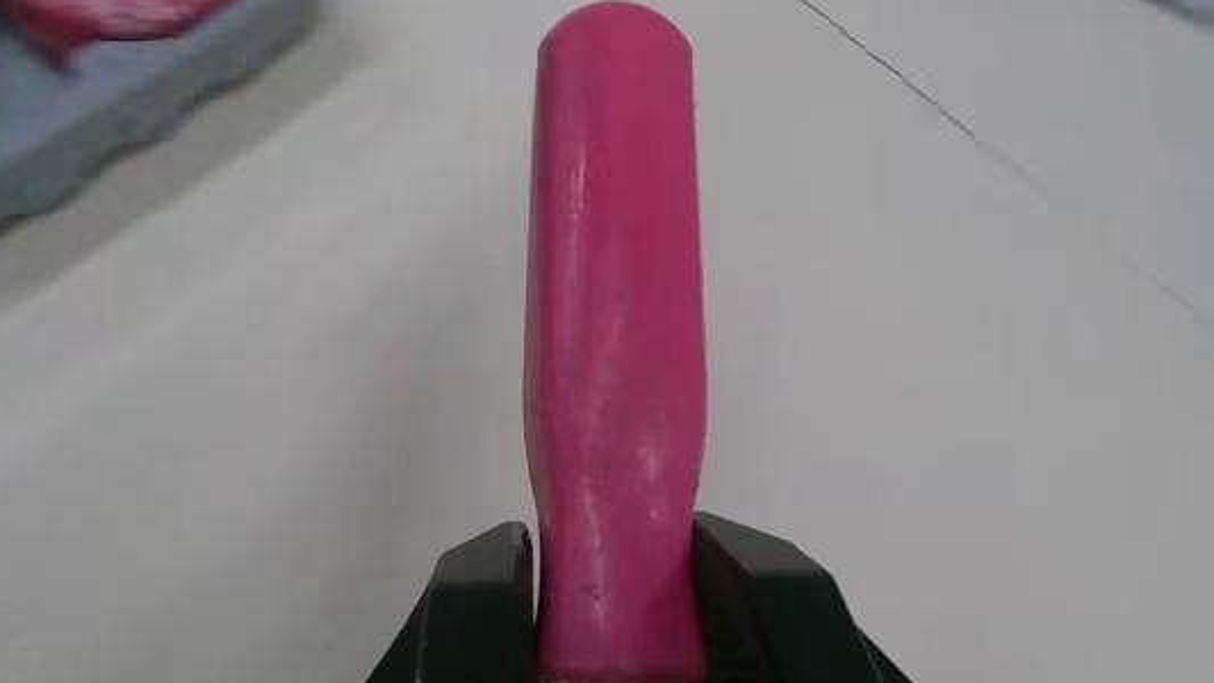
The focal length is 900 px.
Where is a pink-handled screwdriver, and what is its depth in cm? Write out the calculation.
Position in the image: (611, 354)
Opposite edges: (538, 508), (693, 508)
Size in the image = 693 - 538 = 155 px
True size: about 1.7 cm
Distance = focal length * true size / size in the image = 900 * 1.7 / 155 = 9.9 cm
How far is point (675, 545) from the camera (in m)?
0.093
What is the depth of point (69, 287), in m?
0.170
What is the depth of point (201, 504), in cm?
16.2
